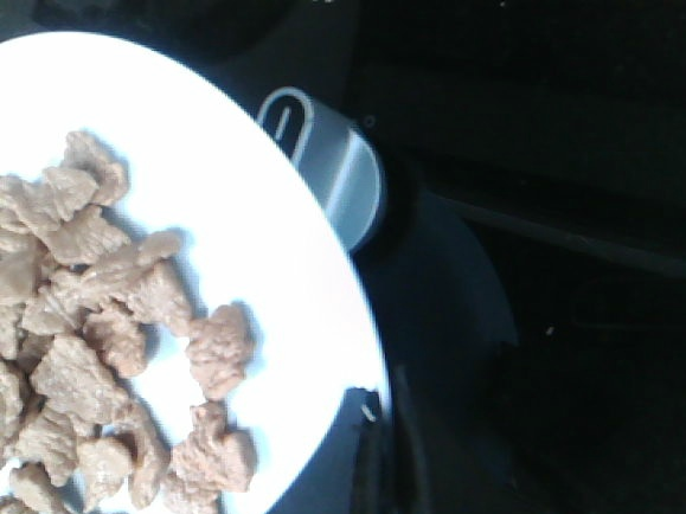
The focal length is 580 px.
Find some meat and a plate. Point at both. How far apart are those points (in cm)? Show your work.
Meat: at (219, 349), depth ≈ 13.7 cm
Plate: at (209, 177), depth ≈ 13.2 cm
Gap across the image ≈ 4.0 cm
Depth gap = 13.7 - 13.2 = 0.5 cm
Total distance = √(gap across the image² + depth gap²) = √(4.0² + 0.5²) = 4.0 cm
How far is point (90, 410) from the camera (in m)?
0.15
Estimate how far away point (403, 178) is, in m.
0.17
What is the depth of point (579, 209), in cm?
15.2
